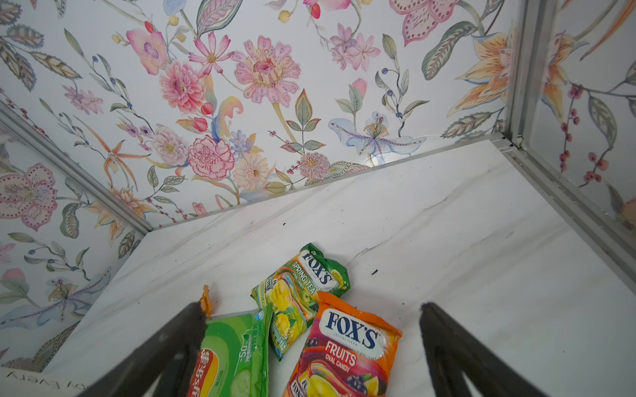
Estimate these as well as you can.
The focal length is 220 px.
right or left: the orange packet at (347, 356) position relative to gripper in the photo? right
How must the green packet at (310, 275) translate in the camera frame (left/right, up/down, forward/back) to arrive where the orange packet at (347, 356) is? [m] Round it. 0.05 m to the right; 0.05 m down; 0.12 m back
